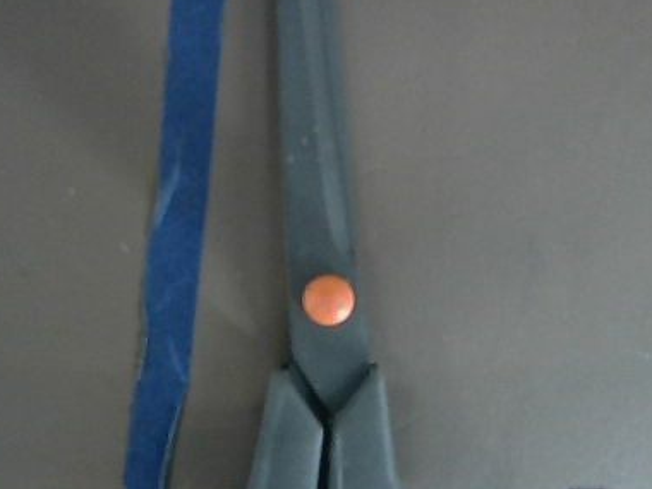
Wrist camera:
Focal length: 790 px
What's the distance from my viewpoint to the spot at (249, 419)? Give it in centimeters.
about 16.2 cm

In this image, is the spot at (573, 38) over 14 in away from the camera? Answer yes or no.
no

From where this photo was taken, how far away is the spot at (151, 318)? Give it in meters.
about 0.154 m

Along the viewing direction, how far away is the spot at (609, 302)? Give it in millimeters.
about 176 mm

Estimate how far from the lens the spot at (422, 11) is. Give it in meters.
about 0.158 m

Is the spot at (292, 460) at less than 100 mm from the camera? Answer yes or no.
no

